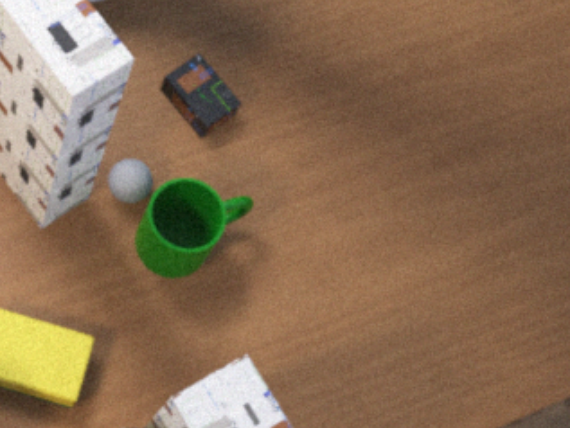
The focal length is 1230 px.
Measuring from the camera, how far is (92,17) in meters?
0.85

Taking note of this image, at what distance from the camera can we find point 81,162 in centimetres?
98.4

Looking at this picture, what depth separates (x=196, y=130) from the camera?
3.760 feet

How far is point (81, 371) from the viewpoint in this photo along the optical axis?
3.324ft

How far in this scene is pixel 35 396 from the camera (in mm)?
1024

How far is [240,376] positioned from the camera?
0.89 meters

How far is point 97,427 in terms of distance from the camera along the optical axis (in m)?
1.03

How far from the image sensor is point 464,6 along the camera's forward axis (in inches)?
50.32
